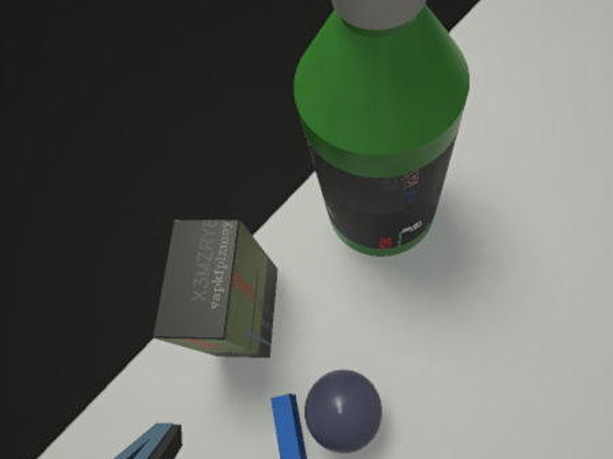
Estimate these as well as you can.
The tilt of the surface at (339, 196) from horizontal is 90°.
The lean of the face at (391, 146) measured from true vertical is 31°.
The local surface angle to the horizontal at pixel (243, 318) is 90°.
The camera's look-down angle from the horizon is 66°.
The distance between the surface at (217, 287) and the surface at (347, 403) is 0.082 m.
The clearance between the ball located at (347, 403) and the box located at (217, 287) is 0.033 m.
